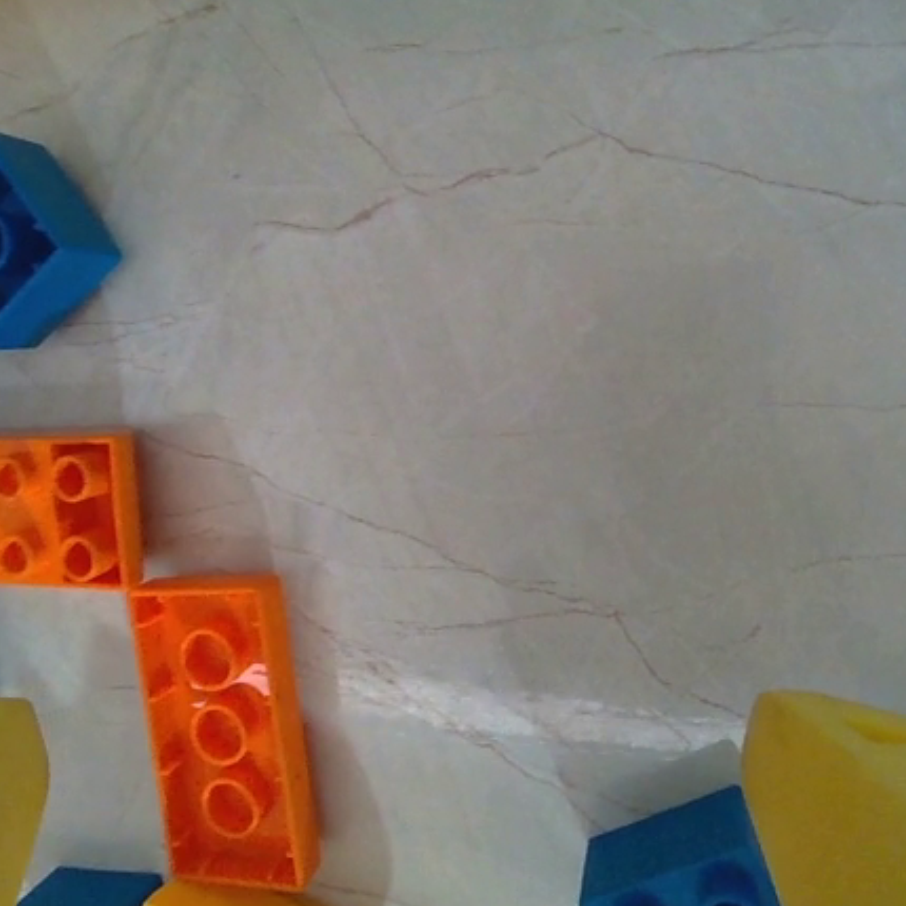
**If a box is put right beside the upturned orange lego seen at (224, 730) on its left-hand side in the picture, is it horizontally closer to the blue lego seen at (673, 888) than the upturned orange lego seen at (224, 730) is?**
no

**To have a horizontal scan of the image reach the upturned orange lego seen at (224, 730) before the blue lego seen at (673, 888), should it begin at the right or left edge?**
left

